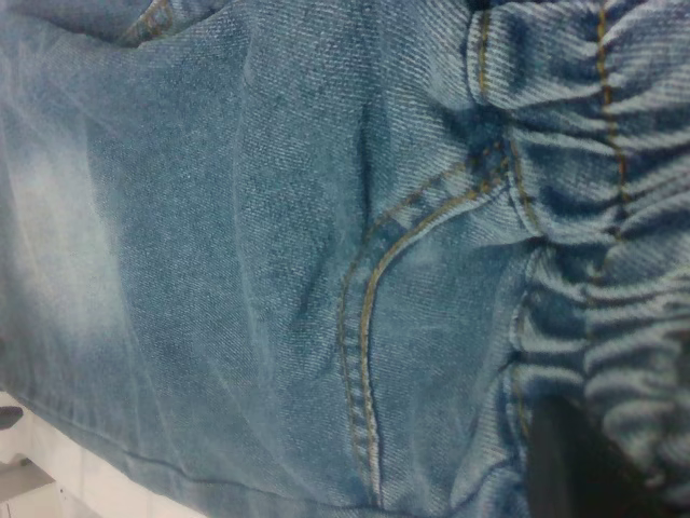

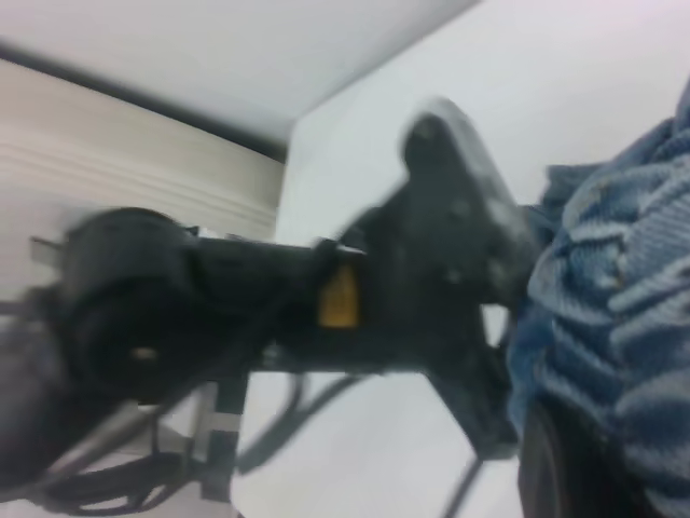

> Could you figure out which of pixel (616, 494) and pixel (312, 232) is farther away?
Pixel (312, 232).
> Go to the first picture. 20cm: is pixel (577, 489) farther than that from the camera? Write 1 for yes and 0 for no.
0
